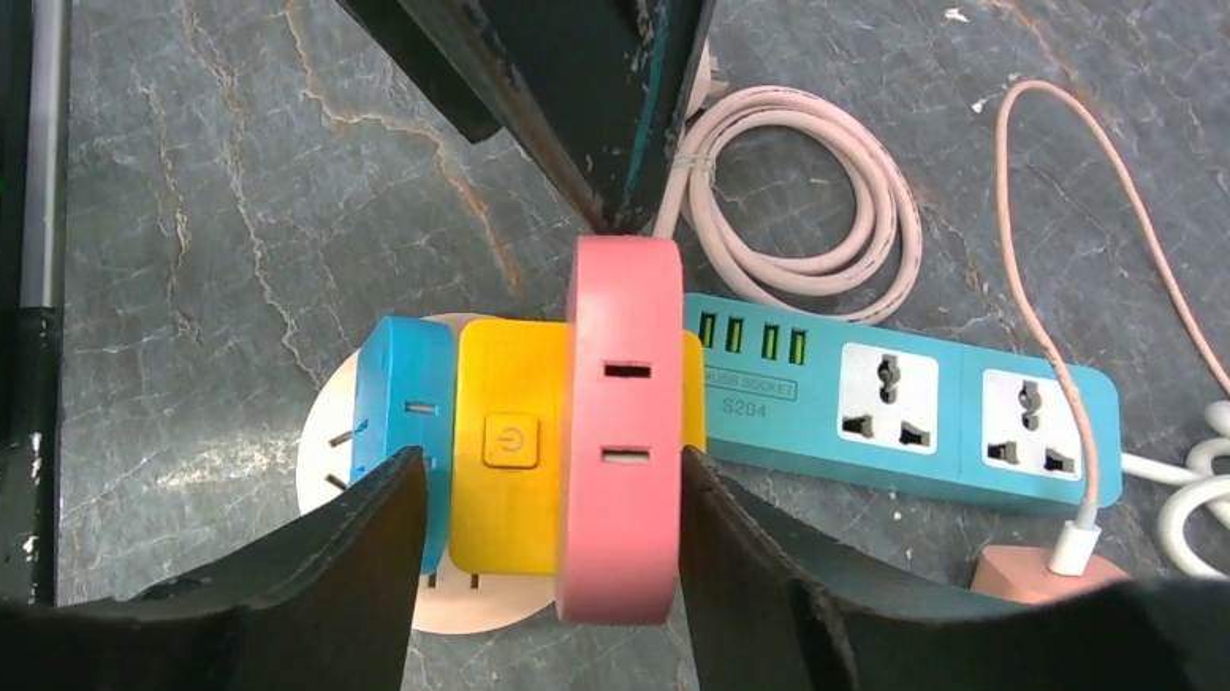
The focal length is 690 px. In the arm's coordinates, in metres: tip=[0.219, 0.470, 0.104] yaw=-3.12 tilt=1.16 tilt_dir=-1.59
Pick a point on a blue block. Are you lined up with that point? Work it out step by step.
Blue block: pixel (407, 356)
Spot straight below the gripper: (548, 458)
Error right in the image ≈ -0.032 m
Error up in the image ≈ 0.027 m
Image right, in the arm's axes = (cos(yaw), sin(yaw)) = (cos(-3.12), sin(-3.12)) = (-1.000, -0.022)
Image up, in the arm's axes = (-sin(yaw), cos(yaw)) = (0.022, -1.000)
Move = error right × image right + error up × image up = -0.032 × (-1.000, -0.022) + 0.027 × (0.022, -1.000) = (0.033, -0.026) m
Target = tip + move = (0.219, 0.470) + (0.033, -0.026) = (0.252, 0.444) m
Length of the move = √(0.033² + (-0.026)²) = 0.042 m
Lined up (within 0.02 m)? 0.042 ≥ 0.02, so no
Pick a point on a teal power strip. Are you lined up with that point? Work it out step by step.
Teal power strip: pixel (858, 404)
Spot straight below the gripper: (548, 458)
Error right in the image ≈ 0.108 m
Error up in the image ≈ 0.030 m
Image right, in the arm's axes = (cos(yaw), sin(yaw)) = (cos(-3.12), sin(-3.12)) = (-1.000, -0.022)
Image up, in the arm's axes = (-sin(yaw), cos(yaw)) = (0.022, -1.000)
Move = error right × image right + error up × image up = 0.108 × (-1.000, -0.022) + 0.030 × (0.022, -1.000) = (-0.107, -0.032) m
Target = tip + move = (0.219, 0.470) + (-0.107, -0.032) = (0.112, 0.438) m
Length of the move = √((-0.107)² + (-0.032)²) = 0.112 m
Lined up (within 0.02 m)? 0.112 ≥ 0.02, so no
